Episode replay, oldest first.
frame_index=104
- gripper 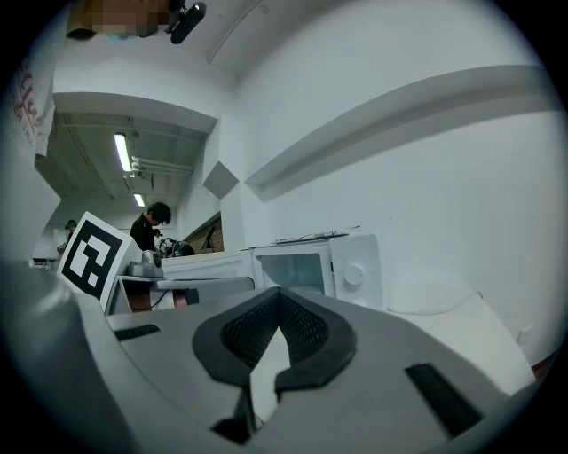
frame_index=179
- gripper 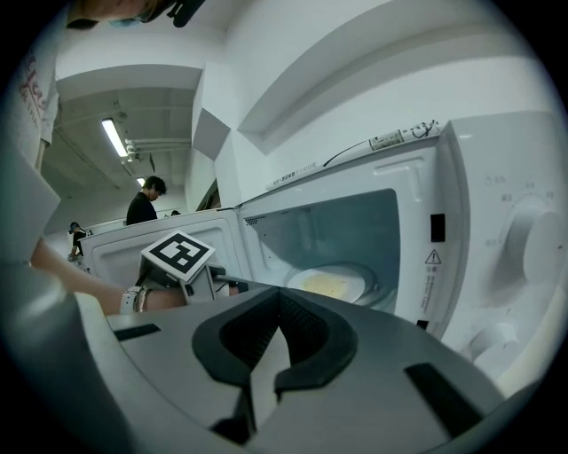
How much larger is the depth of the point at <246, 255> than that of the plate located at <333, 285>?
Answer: Around 67 mm.
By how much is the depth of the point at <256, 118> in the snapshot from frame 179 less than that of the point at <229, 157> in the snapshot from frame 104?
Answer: 311 mm.
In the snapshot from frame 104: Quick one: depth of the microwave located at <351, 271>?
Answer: Around 227 mm.
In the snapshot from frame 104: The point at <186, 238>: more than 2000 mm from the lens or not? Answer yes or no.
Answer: Yes.
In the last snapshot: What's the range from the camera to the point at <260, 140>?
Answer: Around 713 mm.
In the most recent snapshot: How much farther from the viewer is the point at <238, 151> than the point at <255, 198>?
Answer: Around 389 mm.
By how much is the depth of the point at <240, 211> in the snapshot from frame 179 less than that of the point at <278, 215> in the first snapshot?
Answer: 609 mm.
